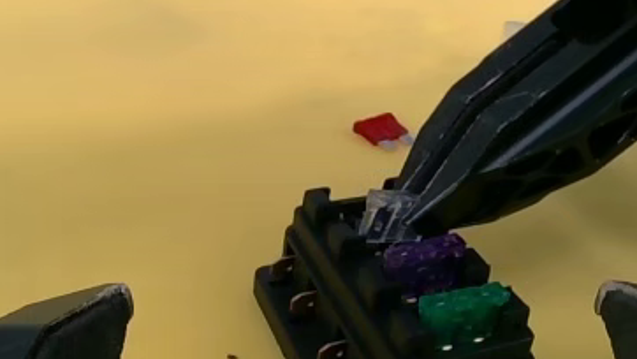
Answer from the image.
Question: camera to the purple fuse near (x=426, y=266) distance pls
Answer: 15.2 centimetres, roughly.

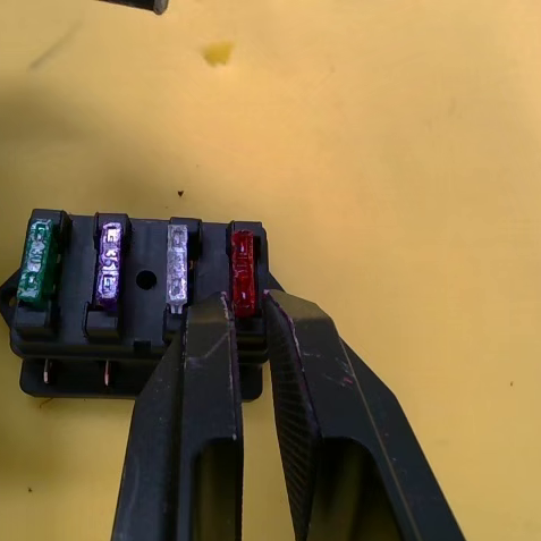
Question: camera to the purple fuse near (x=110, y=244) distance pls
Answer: 11.0 centimetres, roughly.

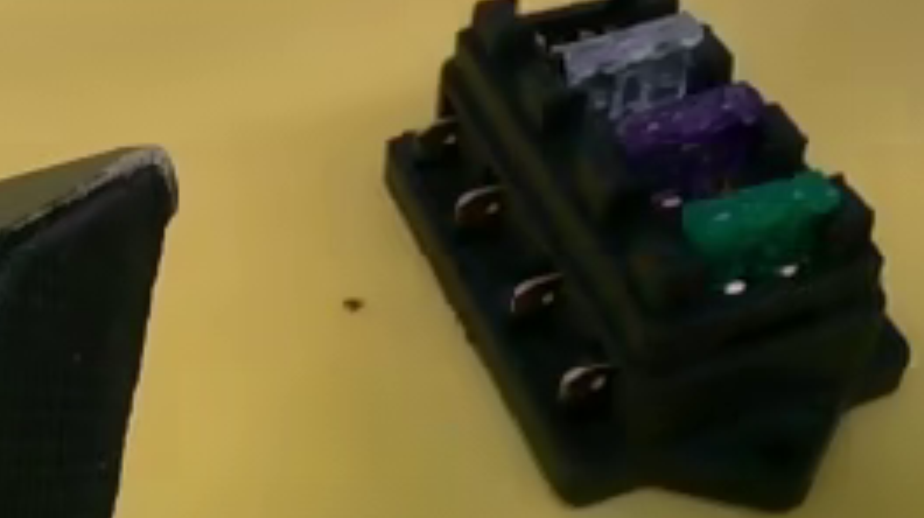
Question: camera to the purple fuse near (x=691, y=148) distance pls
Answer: 17.5 centimetres, roughly.

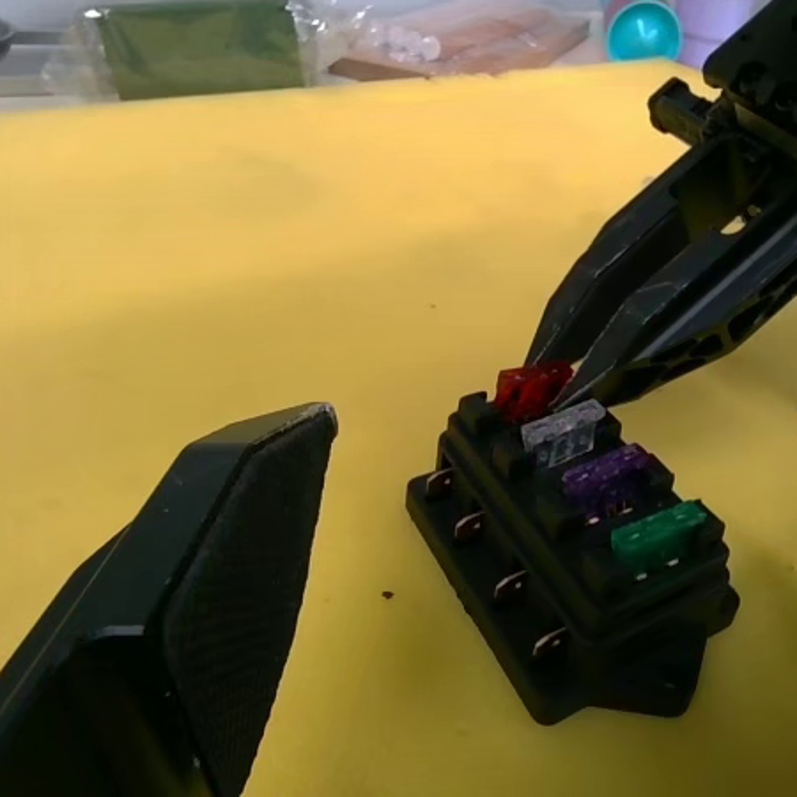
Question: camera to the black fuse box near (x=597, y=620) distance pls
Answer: 12.5 centimetres, roughly.

